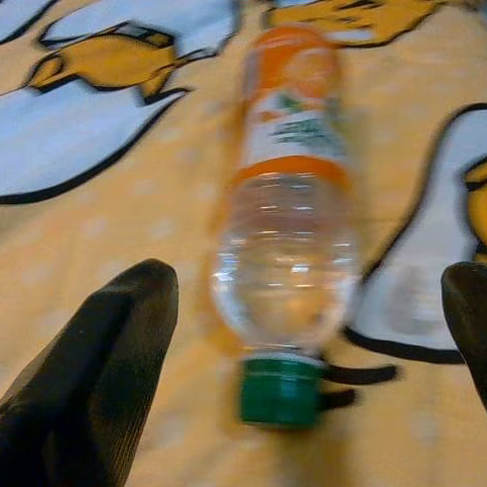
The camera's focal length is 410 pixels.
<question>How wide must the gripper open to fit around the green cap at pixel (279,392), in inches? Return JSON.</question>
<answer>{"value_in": 1.1}</answer>
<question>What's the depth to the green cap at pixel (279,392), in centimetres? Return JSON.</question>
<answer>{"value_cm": 13.7}</answer>
